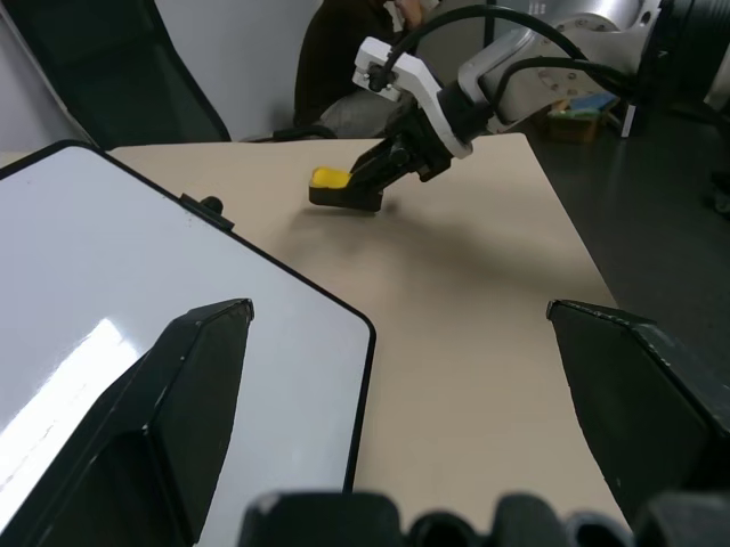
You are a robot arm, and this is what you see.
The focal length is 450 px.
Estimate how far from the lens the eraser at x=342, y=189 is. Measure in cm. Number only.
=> 41.3
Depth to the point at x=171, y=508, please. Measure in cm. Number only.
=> 6.4
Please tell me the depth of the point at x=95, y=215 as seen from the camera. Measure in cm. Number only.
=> 21.8
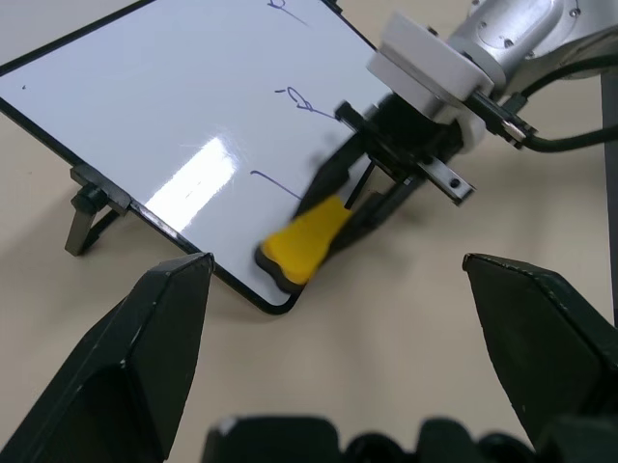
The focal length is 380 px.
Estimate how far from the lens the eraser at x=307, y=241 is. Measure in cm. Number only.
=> 22.2
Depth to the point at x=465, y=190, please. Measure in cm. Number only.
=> 20.3
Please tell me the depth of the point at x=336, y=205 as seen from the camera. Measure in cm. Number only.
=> 24.2
